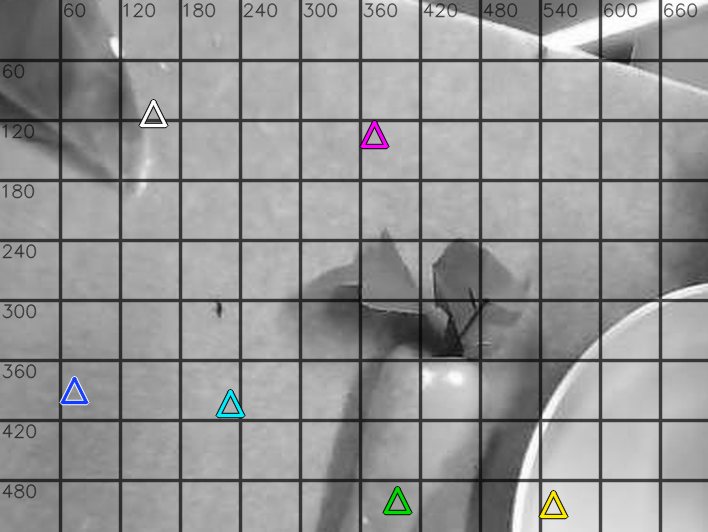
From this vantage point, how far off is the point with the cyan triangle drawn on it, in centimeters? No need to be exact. ~32 centimetres
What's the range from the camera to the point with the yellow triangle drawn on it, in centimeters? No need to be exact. ~35 centimetres
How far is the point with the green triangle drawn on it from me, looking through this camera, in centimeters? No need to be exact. ~30 centimetres
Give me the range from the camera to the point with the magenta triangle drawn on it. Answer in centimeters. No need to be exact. ~33 centimetres
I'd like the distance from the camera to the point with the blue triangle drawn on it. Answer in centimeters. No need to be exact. ~31 centimetres
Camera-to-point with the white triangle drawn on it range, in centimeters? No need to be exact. ~31 centimetres
